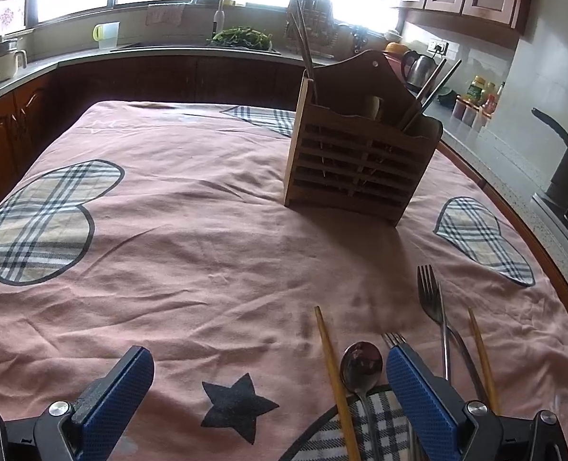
- Work out how far the spot at pixel (234,91) is from the camera's viewpoint.
- 48.3 inches
- Taking depth into account, what's the distance between the spot at pixel (361,58) and the spot at pixel (488,104)?
- 42.1 inches
- distance from the spot at pixel (142,341) to the spot at pixel (422,455)?
- 8.1 inches
- Less than 13 inches between the lens and the spot at pixel (422,455)? Reply YES or NO.
- YES
- quick q: the spot at pixel (488,104) under 20 inches from the cam? Reply YES or NO.
- NO
